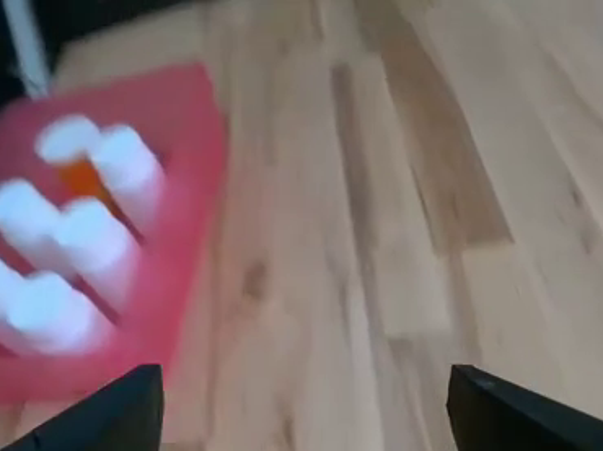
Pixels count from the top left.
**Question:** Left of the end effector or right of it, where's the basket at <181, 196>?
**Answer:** left

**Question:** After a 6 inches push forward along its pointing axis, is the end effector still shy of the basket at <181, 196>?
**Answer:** Yep

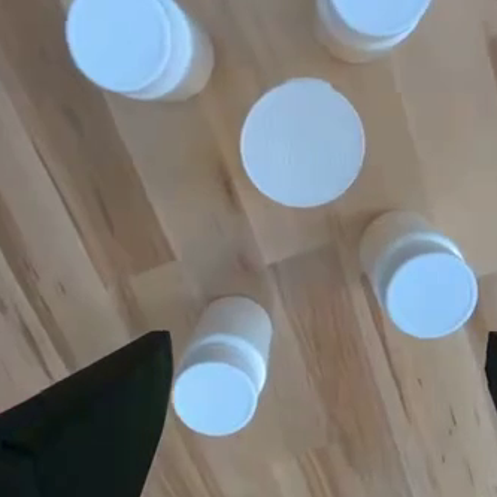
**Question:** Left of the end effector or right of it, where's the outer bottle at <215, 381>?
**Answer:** left

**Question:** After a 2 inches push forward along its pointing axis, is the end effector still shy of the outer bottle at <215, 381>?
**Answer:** Yep

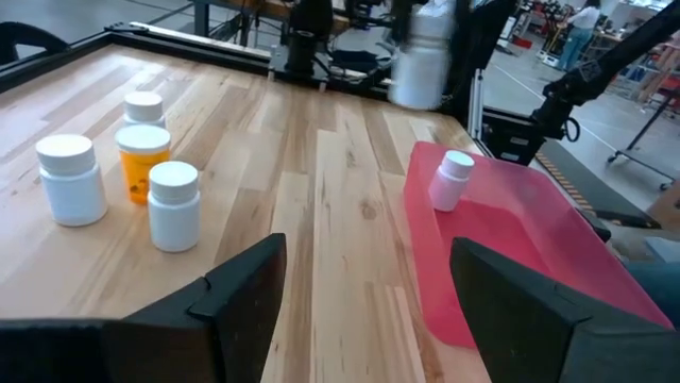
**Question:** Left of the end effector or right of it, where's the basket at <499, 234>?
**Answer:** right

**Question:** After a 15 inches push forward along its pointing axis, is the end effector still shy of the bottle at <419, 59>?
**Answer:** Nope

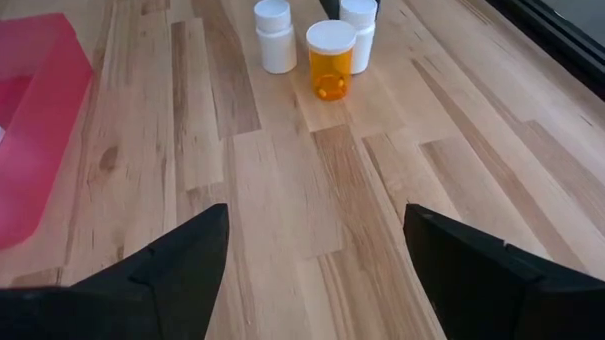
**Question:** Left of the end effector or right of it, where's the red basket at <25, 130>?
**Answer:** left

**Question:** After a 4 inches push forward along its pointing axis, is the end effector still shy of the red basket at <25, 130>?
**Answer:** Yep

